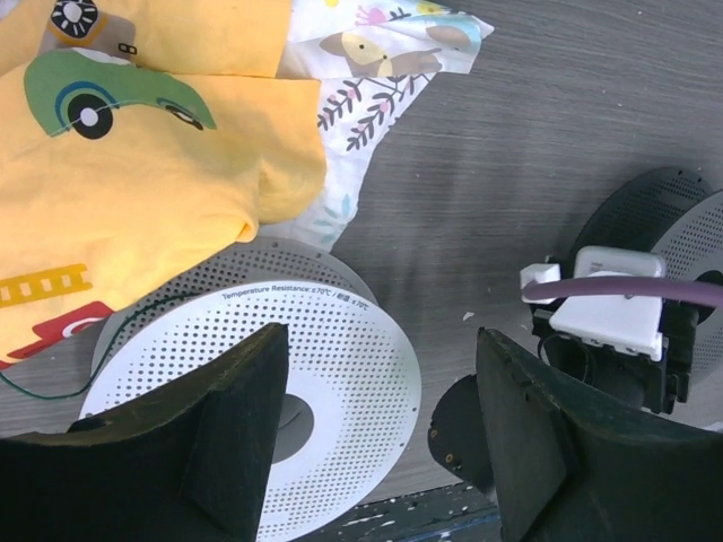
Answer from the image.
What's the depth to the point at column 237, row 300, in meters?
Approx. 0.254 meters.
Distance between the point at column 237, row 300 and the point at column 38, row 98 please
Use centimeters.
Approx. 11.9 centimeters.
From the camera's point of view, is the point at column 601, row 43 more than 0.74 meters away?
No.
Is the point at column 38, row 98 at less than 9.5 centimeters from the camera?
No.
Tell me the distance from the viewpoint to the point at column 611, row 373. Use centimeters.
Approx. 28.4 centimeters.
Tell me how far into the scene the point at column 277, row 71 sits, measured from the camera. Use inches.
Approx. 10.5 inches.
